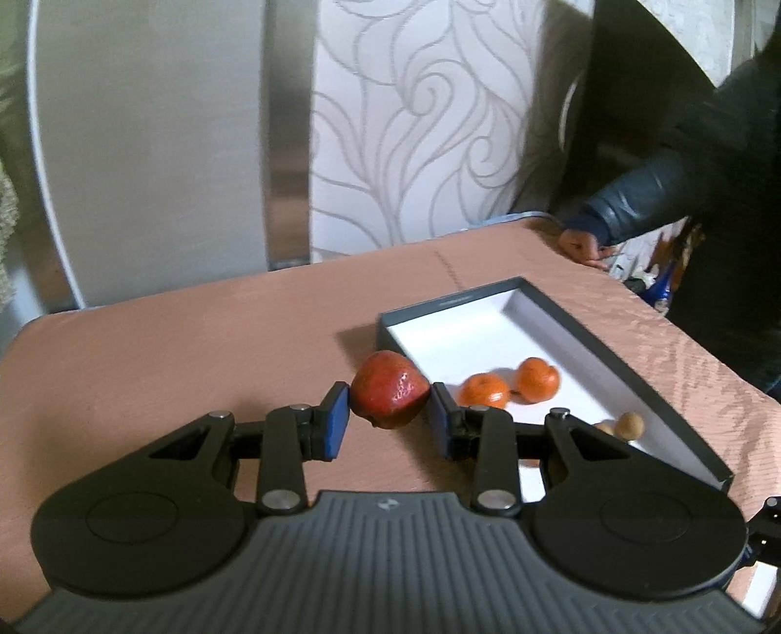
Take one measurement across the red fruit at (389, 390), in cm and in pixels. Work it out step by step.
Physical span ≈ 3.0 cm
Opposite edges: (369, 421), (410, 360)
Span in the image = √((410 - 369)² + (421 - 360)²) = 73 px
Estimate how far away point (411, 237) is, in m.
0.630
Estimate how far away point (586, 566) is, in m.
0.040
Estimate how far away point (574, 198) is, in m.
0.601
